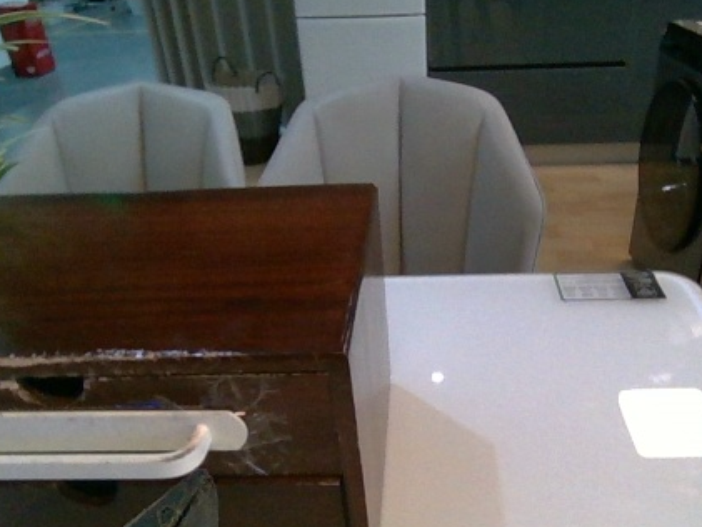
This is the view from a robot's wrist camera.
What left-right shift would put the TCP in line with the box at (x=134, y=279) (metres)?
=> Left 0.213 metres
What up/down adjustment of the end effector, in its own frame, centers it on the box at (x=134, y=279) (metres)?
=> Down 0.118 metres
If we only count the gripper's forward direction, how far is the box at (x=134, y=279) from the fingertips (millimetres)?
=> 338 millimetres
